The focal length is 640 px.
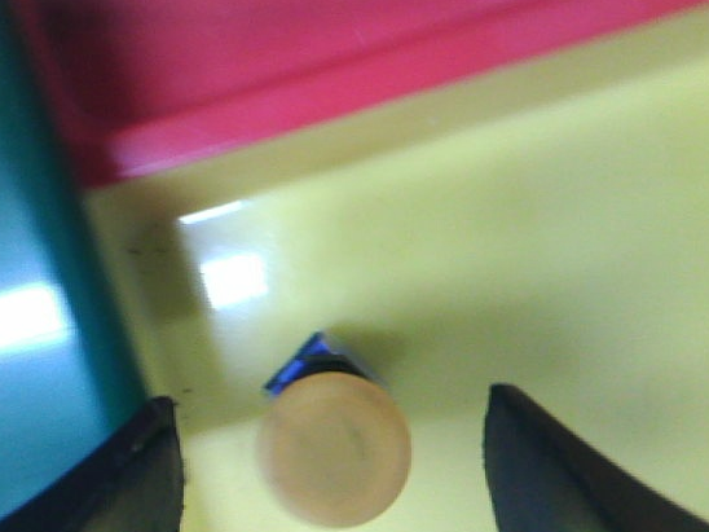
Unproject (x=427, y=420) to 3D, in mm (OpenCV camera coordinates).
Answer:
(26, 55, 231)

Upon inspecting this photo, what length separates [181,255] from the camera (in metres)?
0.22

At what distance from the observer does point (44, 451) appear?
0.15 metres

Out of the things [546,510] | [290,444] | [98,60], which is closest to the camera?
[546,510]

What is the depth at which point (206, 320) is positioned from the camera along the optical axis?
224 mm

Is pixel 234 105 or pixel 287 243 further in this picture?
pixel 287 243

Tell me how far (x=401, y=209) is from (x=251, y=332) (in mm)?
69

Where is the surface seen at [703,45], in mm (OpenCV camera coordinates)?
(118, -75, 224)

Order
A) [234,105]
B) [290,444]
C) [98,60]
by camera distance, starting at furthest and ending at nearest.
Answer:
[98,60], [234,105], [290,444]

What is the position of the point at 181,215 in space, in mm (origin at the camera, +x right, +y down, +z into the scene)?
(-61, -18, 221)

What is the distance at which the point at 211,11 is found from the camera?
0.715 ft

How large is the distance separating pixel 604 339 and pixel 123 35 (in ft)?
0.65

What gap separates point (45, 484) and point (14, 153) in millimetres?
81

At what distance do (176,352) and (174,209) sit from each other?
0.05 m

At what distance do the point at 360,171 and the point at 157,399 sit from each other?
132mm

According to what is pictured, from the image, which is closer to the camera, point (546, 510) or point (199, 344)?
point (546, 510)

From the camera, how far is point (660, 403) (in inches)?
9.28

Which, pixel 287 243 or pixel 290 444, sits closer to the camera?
pixel 290 444

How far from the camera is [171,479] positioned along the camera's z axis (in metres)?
0.10

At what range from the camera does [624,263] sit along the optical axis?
0.23 metres

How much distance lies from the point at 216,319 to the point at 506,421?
142mm

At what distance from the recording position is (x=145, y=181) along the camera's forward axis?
7.71 inches

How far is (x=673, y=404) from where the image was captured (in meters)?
0.24
